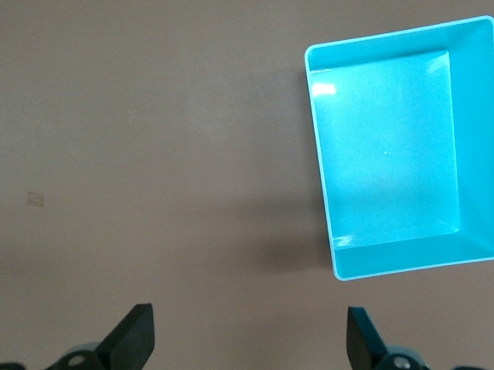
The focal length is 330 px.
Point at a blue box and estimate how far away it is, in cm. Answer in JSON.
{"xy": [406, 101], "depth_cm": 52.0}
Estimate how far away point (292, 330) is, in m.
0.590
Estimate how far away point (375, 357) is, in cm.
11.3
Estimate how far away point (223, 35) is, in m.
0.510
